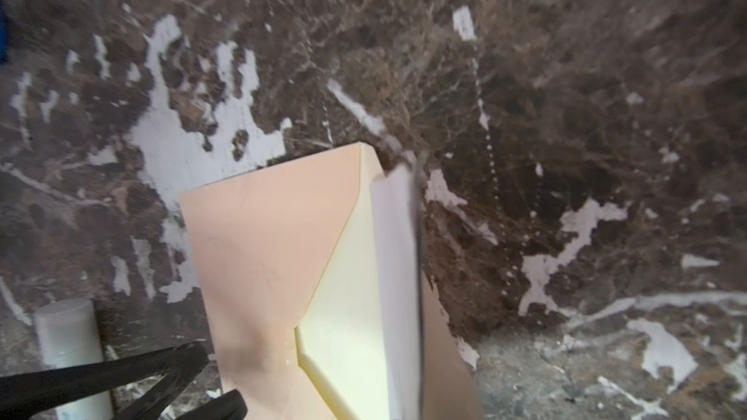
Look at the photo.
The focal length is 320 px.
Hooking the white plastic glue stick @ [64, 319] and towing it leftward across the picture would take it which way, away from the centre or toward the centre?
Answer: Away from the centre
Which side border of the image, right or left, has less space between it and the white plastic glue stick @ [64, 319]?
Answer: Left
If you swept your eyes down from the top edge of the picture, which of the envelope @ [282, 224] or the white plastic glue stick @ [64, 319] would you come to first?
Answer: The envelope
